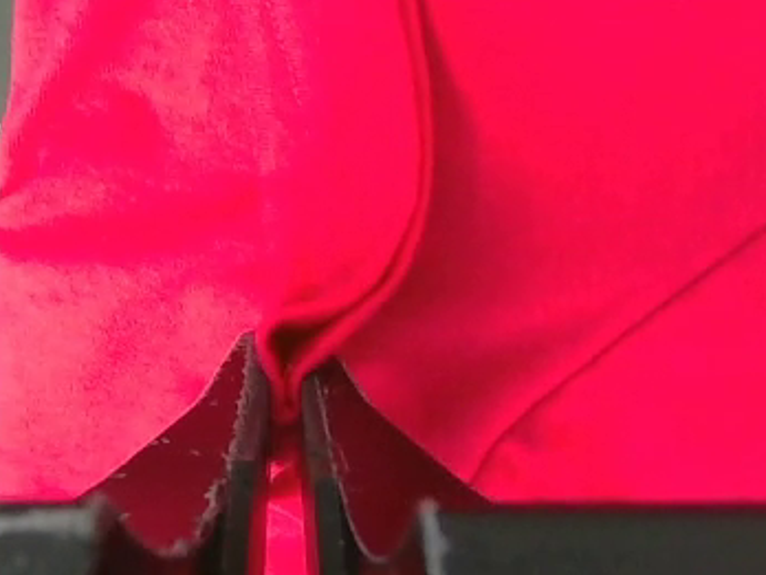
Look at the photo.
Prompt: How far is the fingertip position from the red fabric at 280,366 (cm)? Roughly is fine.
Response: 1 centimetre

